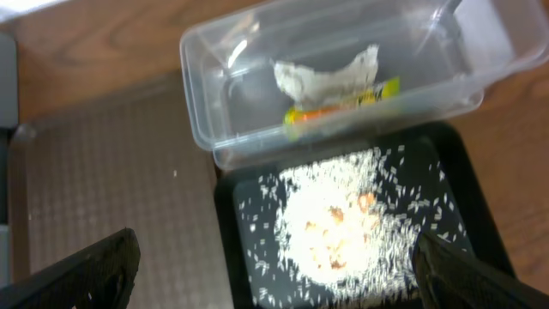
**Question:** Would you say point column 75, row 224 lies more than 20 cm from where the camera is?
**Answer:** yes

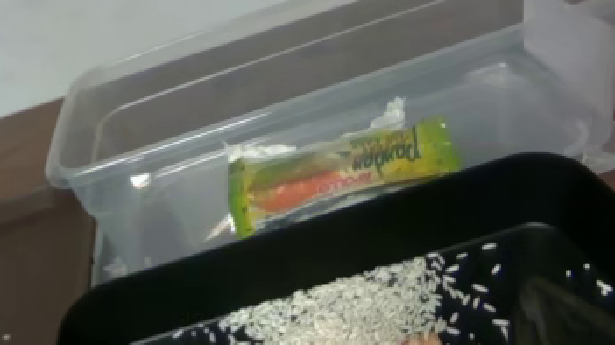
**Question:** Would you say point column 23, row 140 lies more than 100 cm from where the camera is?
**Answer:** no

